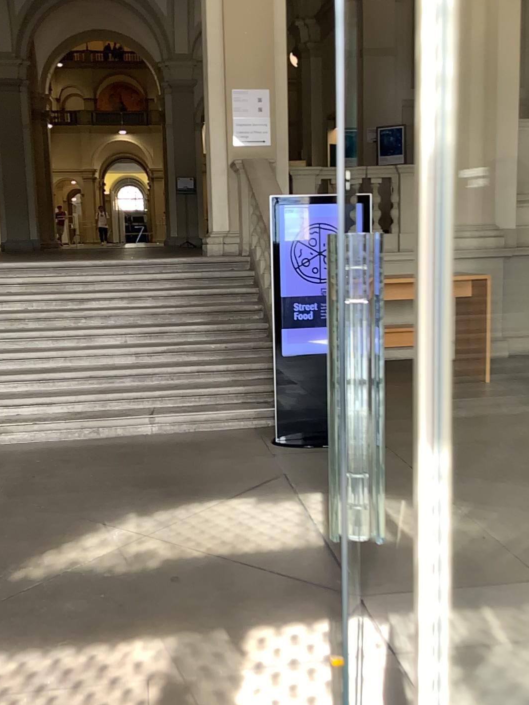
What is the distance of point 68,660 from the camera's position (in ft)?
9.59

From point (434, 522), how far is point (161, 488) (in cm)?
337

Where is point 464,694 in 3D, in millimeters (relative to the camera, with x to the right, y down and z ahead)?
(665, 1135, 2664)

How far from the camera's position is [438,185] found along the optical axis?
5.29ft

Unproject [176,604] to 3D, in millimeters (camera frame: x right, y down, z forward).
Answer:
(-370, 1062, 3365)

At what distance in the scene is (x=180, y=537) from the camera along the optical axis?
4.10 metres

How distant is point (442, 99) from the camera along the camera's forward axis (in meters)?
1.60

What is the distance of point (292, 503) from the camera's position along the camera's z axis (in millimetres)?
4582

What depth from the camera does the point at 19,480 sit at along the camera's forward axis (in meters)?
5.00

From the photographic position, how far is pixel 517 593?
11.1ft

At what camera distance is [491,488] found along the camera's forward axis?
4.70 metres

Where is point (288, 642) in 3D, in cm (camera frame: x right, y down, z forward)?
(9, 110, 303)

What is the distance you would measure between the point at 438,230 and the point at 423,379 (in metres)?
0.31

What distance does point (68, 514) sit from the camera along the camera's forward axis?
14.5 feet

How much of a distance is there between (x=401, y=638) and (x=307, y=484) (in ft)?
6.30
